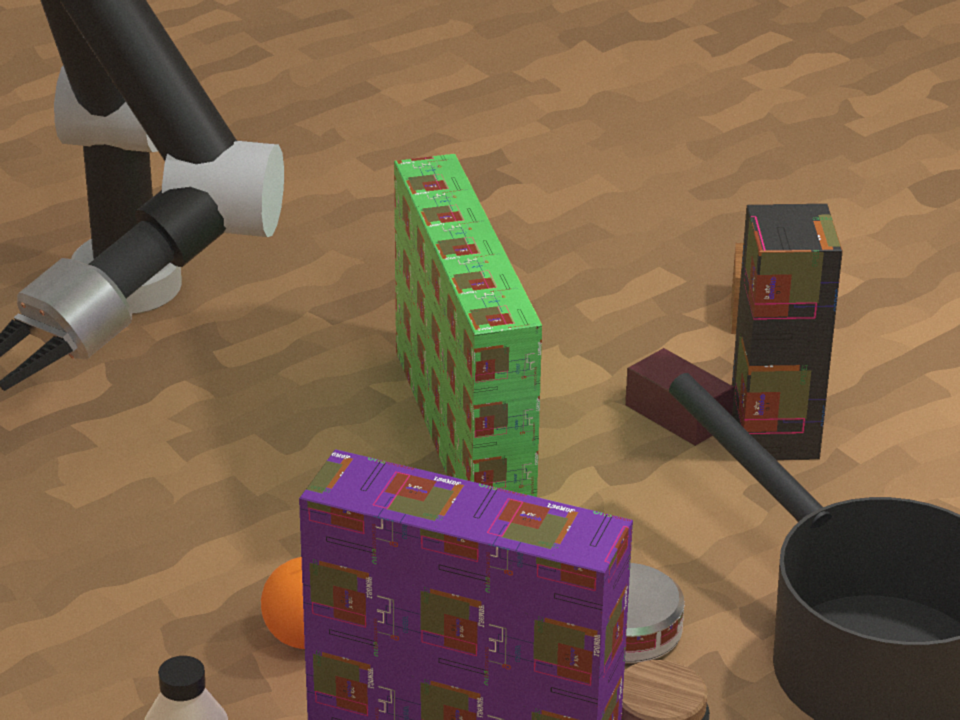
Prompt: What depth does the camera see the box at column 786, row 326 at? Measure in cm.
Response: 197

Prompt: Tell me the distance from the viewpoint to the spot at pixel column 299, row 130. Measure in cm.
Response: 251

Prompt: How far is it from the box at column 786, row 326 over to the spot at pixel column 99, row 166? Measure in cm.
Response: 63

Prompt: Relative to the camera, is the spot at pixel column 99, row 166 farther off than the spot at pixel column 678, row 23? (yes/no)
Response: No.

